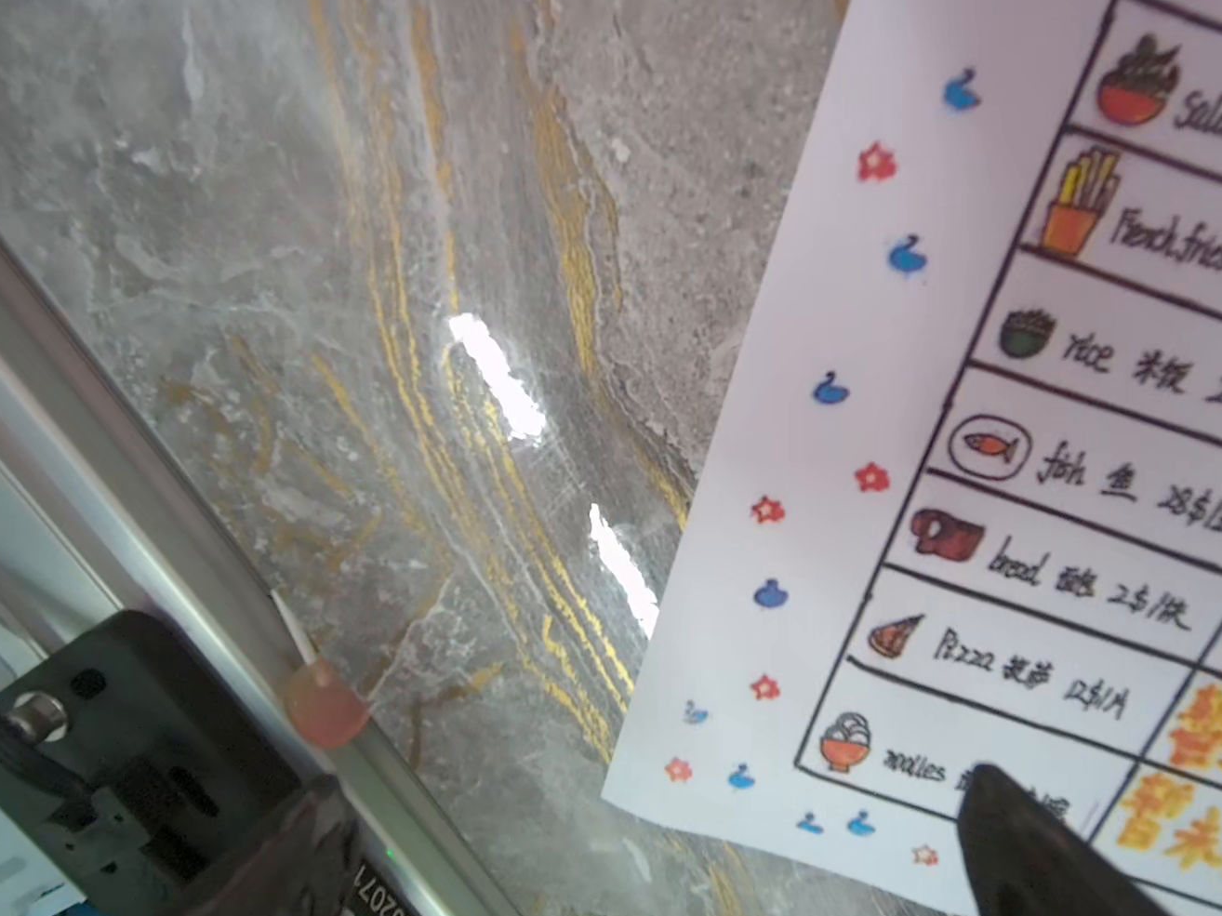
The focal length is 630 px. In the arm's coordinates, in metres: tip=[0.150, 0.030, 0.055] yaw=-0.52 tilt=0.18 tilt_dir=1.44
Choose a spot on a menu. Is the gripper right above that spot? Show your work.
Menu: pixel (1125, 513)
Spot straight below the gripper: (672, 623)
Gap right in the picture ≈ 0.089 m
Gap up in the picture ≈ 0.028 m
Picture right, in the arm's axes = (cos(yaw), sin(yaw)) = (cos(-0.52), sin(-0.52)) = (0.868, -0.497)
Picture up, in the arm's axes = (-sin(yaw), cos(yaw)) = (0.497, 0.868)
Move = gap right * picture right + gap up * picture up = 0.089 * (0.868, -0.497) + 0.028 * (0.497, 0.868) = (0.091, -0.020) m
Target = tip + move = (0.150, 0.030) + (0.091, -0.020) = (0.241, 0.010) m
Length of the move = sqrt(0.091^2 + (-0.020)^2) = 0.093 m
Lined up (within 0.02 m)? 0.093 >= 0.02, so no
